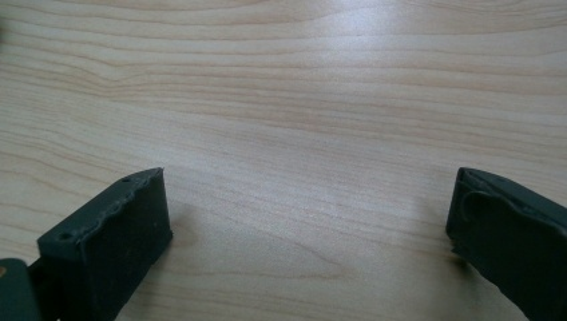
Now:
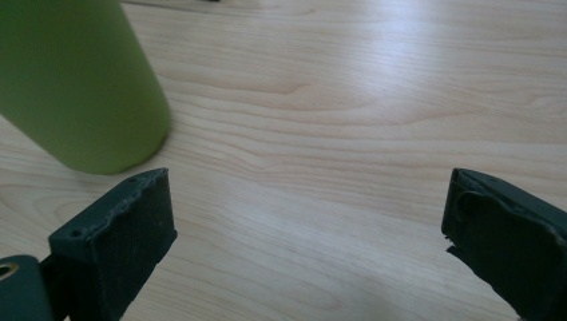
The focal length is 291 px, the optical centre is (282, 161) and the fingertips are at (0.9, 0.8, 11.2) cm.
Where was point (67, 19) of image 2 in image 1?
out of view
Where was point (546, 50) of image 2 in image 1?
out of view
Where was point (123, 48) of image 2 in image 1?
out of view
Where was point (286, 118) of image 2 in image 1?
[159, 20]
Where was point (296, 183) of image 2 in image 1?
[159, 96]
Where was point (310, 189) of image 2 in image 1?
[177, 101]
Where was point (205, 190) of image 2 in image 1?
[35, 112]
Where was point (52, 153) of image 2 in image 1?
out of view
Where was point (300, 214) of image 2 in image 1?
[159, 132]
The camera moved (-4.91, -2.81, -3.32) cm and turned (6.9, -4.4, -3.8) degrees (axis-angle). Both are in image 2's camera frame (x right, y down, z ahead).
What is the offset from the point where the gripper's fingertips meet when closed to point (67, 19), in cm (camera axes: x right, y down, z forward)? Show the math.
Match in image 1: out of view, so can't triangulate
Depth by eye ~ 10.7 cm
Right of the camera = (x - centre x) * depth / focal length = (67 - 282) * 10.7 / 291 = -7.9 cm
Down from the camera = (y - centre y) * depth / focal length = (19 - 161) * 10.7 / 291 = -5.2 cm
From the fingertips = (right, down, depth) - fingertips = (-7.9, -5.2, 10.7) - (0.9, 0.8, 11.2) = (-8.8, -6.0, -0.5) cm
Between the fingers? no
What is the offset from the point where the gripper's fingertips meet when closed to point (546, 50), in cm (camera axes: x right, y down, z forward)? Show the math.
Match in image 1: out of view, so can't triangulate
Depth by eye ~ 21.5 cm
Right of the camera ~ 19.7 cm
Down from the camera ~ -8.3 cm
From the fingertips = (right, down, depth) - fingertips = (19.7, -8.3, 21.5) - (0.9, 0.8, 11.2) = (18.8, -9.1, 10.3) cm
Between the fingers? no
